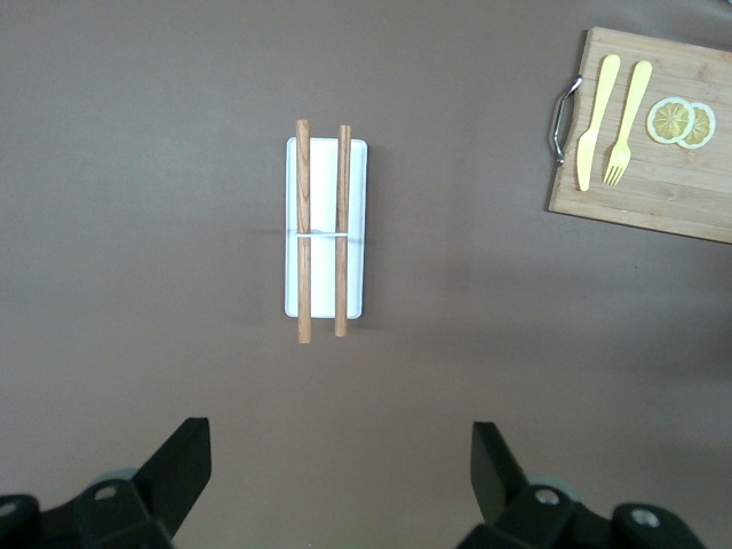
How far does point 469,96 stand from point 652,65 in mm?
243

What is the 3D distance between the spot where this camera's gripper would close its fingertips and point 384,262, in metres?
0.461

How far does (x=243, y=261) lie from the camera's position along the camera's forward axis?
61.1cm

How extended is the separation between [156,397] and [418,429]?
15.05 inches

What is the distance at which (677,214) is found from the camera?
608 millimetres

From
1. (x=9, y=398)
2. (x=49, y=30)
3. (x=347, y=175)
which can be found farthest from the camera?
(x=9, y=398)

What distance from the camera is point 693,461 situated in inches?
26.38

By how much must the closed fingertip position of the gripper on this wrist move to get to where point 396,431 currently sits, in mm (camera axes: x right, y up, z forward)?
(50, -162, 487)

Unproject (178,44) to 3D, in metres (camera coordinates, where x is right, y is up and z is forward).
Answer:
(-0.246, 0.304, 0.568)

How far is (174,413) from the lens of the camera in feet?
2.093

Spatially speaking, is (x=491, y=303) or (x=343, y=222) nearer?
(x=343, y=222)

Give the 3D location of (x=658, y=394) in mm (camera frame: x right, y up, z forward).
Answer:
(429, -170, 653)

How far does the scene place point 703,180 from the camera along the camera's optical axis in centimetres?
60.0

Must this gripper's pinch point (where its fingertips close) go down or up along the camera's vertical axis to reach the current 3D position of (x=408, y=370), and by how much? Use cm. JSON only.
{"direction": "down", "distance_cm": 6.8}

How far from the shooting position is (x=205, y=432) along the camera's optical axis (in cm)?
15.0

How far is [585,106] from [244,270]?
1.665 ft

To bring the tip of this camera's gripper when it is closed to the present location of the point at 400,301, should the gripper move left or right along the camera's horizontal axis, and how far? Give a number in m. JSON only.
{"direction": "right", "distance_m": 0.054}

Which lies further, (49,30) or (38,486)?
(38,486)

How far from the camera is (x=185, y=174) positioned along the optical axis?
59.2cm

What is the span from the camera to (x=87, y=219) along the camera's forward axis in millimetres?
595

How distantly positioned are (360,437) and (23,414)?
48.5 centimetres

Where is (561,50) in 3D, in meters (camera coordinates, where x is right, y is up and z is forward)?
(0.254, 0.303, 0.582)

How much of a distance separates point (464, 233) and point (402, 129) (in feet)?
0.540

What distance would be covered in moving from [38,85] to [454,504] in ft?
2.694

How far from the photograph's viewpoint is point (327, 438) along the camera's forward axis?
65.0cm

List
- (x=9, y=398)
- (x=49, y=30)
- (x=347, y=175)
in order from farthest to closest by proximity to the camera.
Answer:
(x=9, y=398)
(x=49, y=30)
(x=347, y=175)

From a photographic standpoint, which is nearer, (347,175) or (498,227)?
(347,175)
